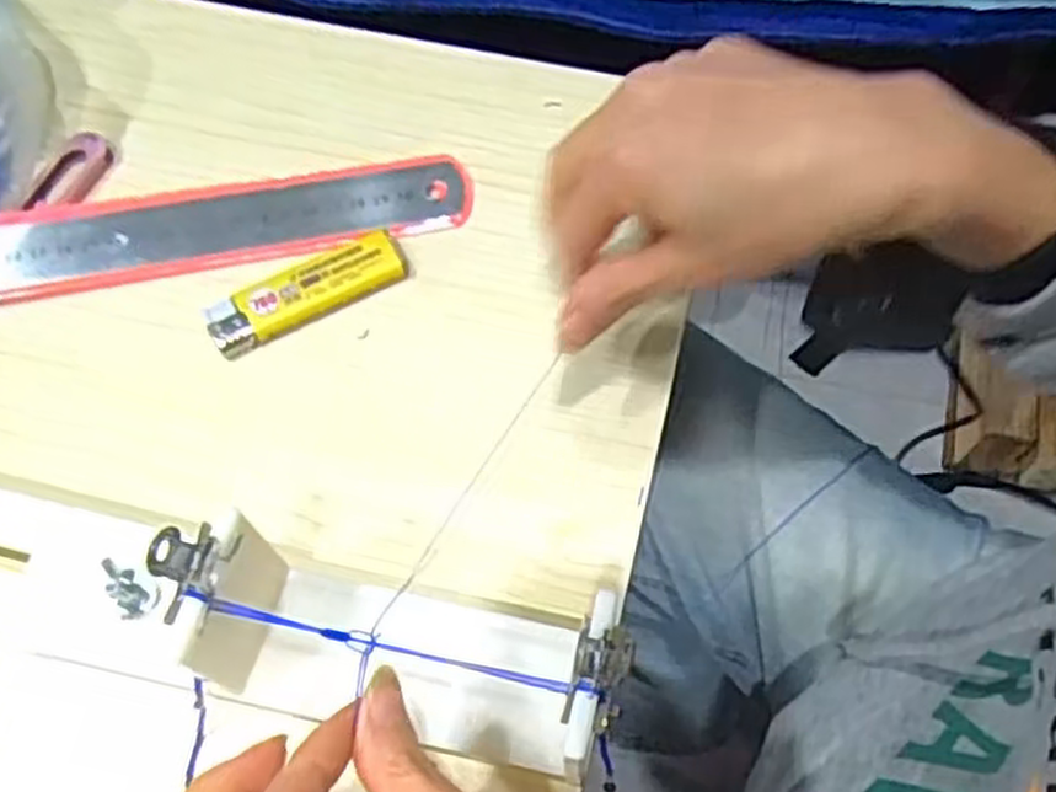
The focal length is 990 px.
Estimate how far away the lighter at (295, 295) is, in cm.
39.4
